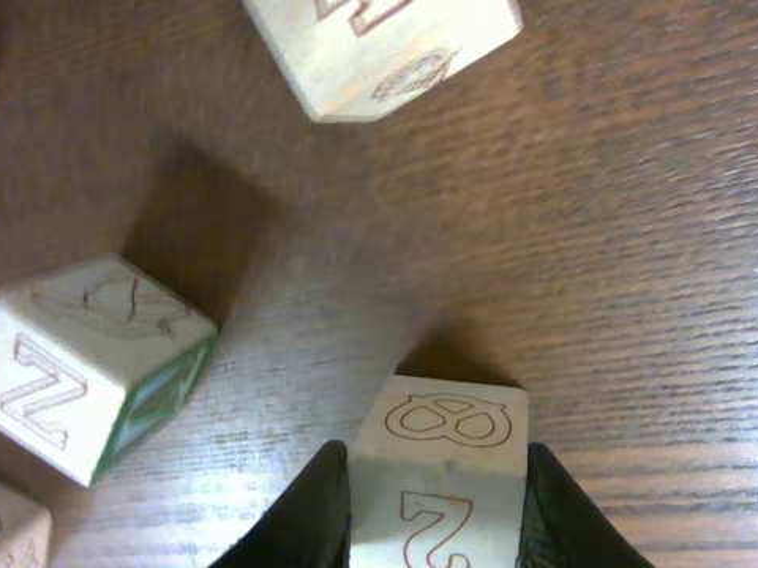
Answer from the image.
Operator: Suppose something hits the pale block at (95, 347) on the side next to the pale cube at (439, 455). Does the pale block at (95, 347) move right or left in the image?
Robot: left
Operator: Using top-left origin pixel coordinates, which of the pale cube at (439, 455) or the pale block at (95, 347) has the maximum vertical coordinate?
Robot: the pale cube
Operator: Measuring how far the pale block at (95, 347) is from the pale cube at (439, 455), with the tape's end hooked on the pale block at (95, 347), which way does the tape run across the photo: left or right?
Robot: right
